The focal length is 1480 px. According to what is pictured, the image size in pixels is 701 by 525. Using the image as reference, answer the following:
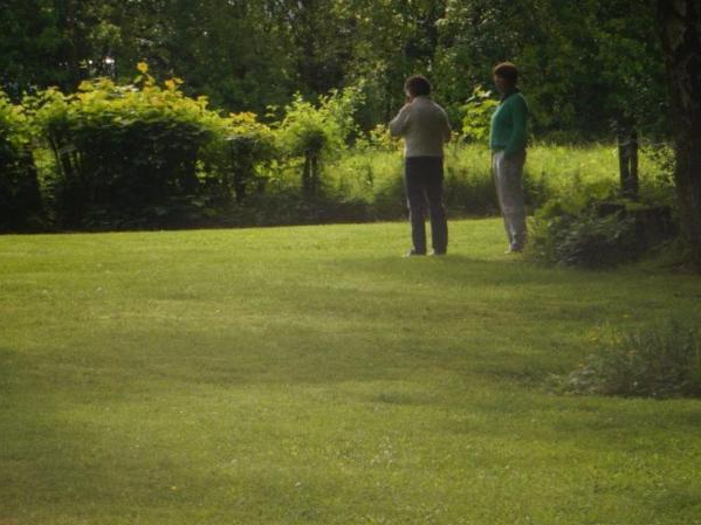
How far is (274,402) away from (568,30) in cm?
2436

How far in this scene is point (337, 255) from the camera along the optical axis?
65.9 ft

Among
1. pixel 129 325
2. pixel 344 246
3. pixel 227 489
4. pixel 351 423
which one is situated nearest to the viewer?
pixel 227 489

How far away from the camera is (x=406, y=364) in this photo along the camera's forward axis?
459 inches

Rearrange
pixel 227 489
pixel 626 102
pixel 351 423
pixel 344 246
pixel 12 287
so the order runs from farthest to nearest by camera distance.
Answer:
1. pixel 626 102
2. pixel 344 246
3. pixel 12 287
4. pixel 351 423
5. pixel 227 489

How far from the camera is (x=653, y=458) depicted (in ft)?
27.4

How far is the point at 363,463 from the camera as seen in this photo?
8.26m

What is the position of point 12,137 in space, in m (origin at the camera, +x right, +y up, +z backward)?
(-6.47, 2.40, -28.11)

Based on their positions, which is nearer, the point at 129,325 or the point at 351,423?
the point at 351,423

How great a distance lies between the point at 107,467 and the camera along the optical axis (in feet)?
26.9

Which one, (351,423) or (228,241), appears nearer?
(351,423)

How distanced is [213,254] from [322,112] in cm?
1050

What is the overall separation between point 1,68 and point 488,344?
1849 inches

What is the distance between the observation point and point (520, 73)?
109 feet

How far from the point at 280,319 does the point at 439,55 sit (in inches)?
1275

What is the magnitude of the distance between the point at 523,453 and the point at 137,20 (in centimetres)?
5516

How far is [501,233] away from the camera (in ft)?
76.4

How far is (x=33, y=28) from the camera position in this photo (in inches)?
2276

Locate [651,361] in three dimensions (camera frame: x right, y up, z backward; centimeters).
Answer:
(218, -72, -1078)

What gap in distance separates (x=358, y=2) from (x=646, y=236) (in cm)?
3650

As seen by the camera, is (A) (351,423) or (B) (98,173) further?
(B) (98,173)

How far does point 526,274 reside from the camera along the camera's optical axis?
1754 cm

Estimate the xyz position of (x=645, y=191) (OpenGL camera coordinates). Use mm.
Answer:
(4494, 1090, -22572)
